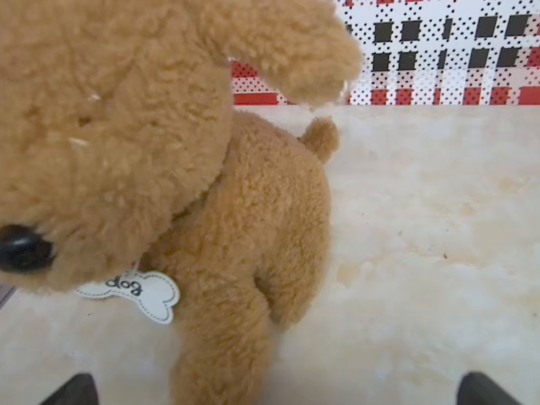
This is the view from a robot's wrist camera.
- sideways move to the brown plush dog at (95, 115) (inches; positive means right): -2.2
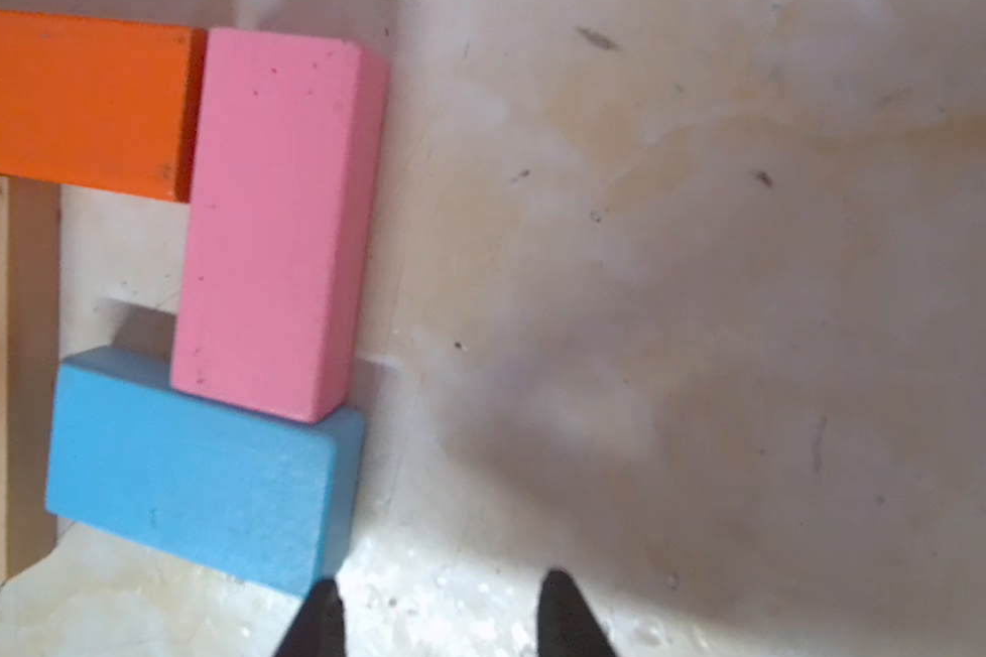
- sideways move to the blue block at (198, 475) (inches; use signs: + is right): -1.6
